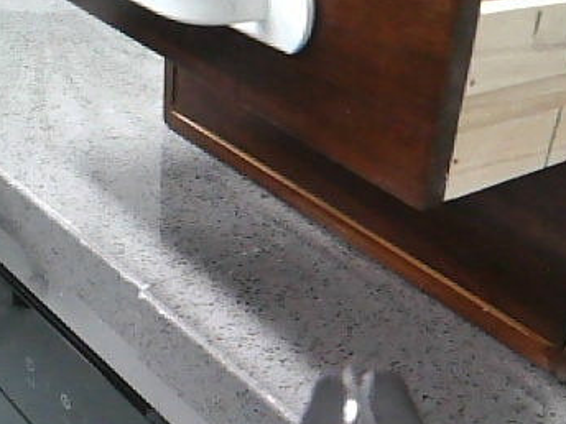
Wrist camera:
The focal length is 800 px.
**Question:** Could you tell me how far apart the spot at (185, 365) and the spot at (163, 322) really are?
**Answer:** 2.3 cm

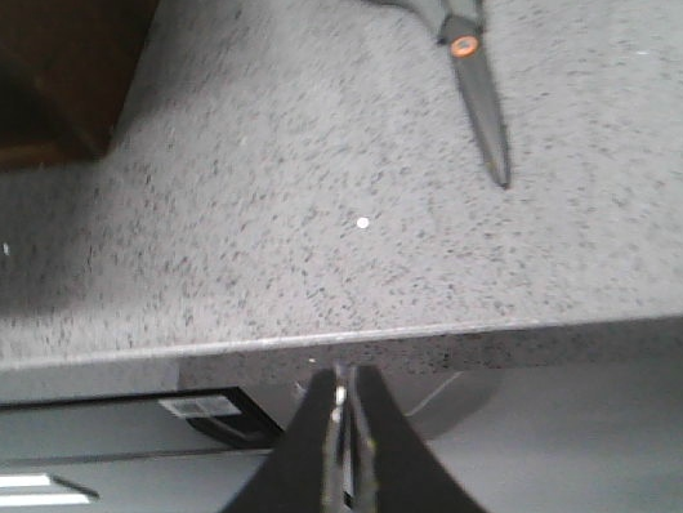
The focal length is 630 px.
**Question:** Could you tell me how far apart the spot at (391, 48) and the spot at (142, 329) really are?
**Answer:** 18.4 cm

